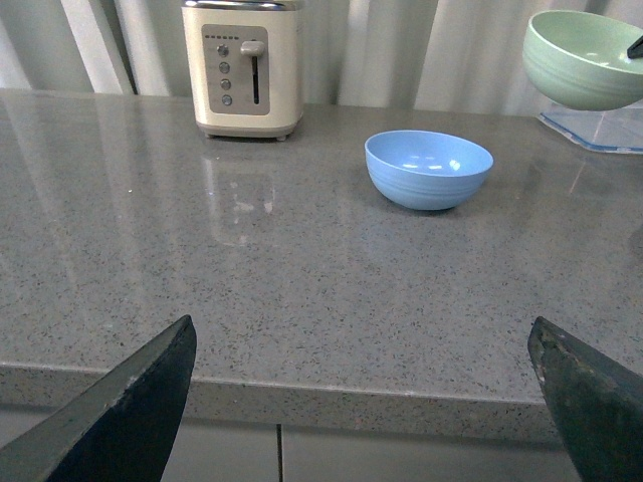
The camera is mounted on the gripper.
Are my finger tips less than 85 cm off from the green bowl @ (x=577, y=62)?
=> yes
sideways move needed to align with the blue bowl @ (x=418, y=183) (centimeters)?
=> 8.2 cm right
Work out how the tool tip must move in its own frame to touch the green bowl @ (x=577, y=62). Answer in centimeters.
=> 24.2 cm right, 3.2 cm up, 34.9 cm forward
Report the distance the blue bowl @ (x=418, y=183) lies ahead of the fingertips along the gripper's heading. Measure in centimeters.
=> 27.6 cm
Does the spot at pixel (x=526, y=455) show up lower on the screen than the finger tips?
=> yes
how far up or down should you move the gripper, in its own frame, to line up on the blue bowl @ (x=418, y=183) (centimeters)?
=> 6.6 cm down
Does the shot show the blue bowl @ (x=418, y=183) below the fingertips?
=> no
